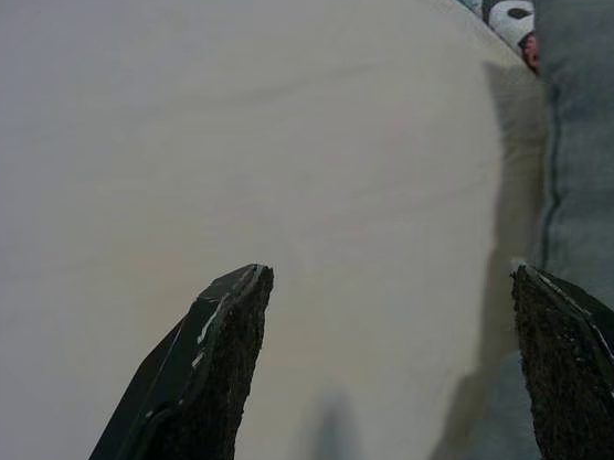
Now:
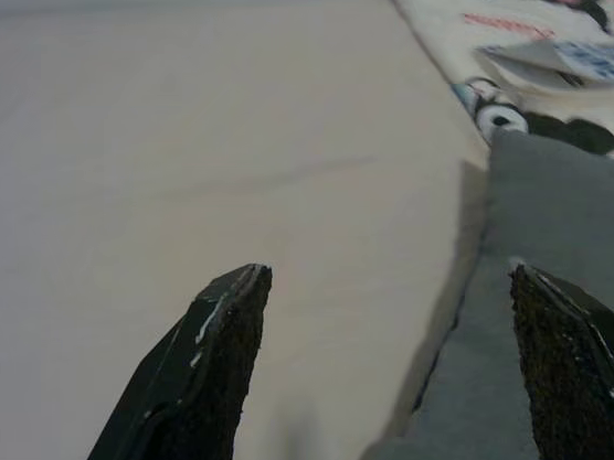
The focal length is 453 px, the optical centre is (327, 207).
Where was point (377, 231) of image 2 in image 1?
[404, 136]
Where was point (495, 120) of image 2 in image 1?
[512, 13]
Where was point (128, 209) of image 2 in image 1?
[77, 137]
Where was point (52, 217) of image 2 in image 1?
out of view
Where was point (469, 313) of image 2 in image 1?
[569, 190]
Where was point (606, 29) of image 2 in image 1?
out of view
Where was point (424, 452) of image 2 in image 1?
hidden
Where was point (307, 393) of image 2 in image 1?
[364, 328]
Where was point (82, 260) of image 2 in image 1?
[18, 201]
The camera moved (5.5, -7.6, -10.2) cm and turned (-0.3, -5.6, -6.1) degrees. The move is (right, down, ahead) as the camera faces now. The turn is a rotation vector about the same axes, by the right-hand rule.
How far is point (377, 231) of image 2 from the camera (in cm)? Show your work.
In image 1: (404, 136)
Lens distortion: small
Corrected for the turn = (404, 136) rotated by (0.3, 5.6, 6.1) degrees = (458, 143)
Parallax in y = 143 - 231 = -88 px
Pixels from centre = 143 - 207 = -64 px
Depth = (focal length × move down - pixels from centre × move ahead) / parallax = (453 × (-7.6) - (-64) × (-10.2)) / (-88) = (-3442.8 - 652.8) / (-88) = -4095.6 / (-88) = 46.5 cm
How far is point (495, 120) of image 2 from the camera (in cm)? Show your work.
In image 1: (512, 13)
Lens distortion: small
Corrected for the turn = (512, 13) rotated by (0.3, 5.6, 6.1) degrees = (588, 25)
Parallax in y = 25 - 120 = -95 px
Pixels from centre = 25 - 207 = -182 px
Depth = (focal length × move down - pixels from centre × move ahead) / parallax = (453 × (-7.6) - (-182) × (-10.2)) / (-95) = (-3442.8 - 1856.4) / (-95) = -5299.2 / (-95) = 55.8 cm
